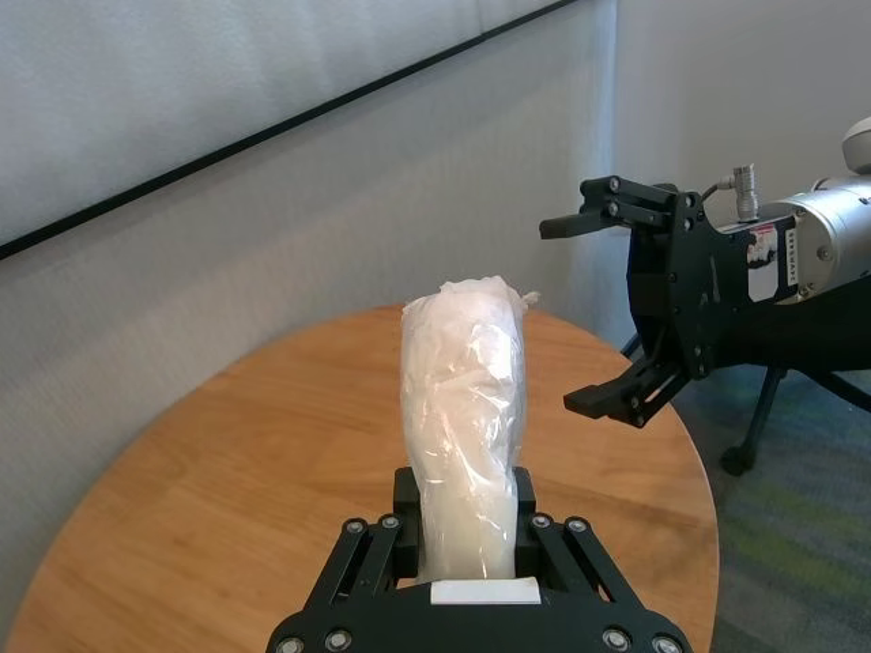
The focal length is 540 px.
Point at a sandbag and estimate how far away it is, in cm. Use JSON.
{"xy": [463, 410], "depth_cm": 15.6}
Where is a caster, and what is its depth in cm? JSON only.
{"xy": [738, 460], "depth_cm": 121.7}
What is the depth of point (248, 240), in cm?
67.4
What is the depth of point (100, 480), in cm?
57.4
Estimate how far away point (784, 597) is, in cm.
99.8
